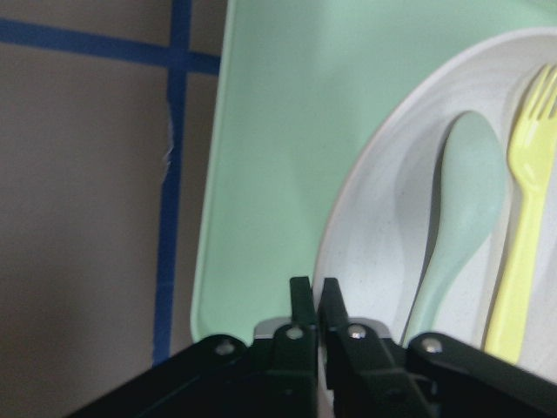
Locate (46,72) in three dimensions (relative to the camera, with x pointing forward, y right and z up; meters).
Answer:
(0.190, -0.112, 0.063)

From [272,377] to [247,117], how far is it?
6.63 inches

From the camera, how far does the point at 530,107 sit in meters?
0.19

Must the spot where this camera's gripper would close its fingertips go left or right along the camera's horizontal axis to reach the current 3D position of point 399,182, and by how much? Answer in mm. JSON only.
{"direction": "right", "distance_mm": 38}

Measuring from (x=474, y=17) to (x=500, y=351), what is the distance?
0.21 m

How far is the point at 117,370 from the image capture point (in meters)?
0.23

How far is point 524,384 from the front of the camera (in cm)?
9.2

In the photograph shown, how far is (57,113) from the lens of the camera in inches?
7.69

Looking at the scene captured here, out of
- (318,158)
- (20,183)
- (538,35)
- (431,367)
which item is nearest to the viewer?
(431,367)

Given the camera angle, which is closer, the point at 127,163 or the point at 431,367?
the point at 431,367

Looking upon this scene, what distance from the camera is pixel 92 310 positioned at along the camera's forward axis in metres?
0.22

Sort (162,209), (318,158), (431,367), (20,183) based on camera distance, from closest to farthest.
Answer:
(431,367) < (20,183) < (162,209) < (318,158)

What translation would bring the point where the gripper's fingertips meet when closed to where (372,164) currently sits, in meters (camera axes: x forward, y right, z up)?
(0.010, 0.025, 0.057)

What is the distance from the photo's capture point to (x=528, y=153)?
0.637ft

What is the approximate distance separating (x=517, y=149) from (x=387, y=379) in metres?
0.15

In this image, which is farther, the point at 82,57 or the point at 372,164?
the point at 82,57

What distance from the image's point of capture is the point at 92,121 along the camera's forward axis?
202mm

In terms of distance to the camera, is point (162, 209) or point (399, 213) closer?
point (399, 213)

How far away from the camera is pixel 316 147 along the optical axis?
249 millimetres

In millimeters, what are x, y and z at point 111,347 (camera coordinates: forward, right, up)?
(228, -97, -78)

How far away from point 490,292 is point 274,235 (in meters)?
0.12

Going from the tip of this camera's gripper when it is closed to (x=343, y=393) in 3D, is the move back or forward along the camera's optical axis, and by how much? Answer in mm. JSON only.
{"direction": "back", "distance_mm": 54}

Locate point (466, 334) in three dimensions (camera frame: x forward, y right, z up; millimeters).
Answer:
(211, 94, -66)

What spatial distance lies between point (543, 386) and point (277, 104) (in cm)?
18.6

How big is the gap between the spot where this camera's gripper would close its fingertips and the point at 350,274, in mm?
30

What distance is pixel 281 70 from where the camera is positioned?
232 millimetres

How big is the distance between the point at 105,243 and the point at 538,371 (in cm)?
25.1
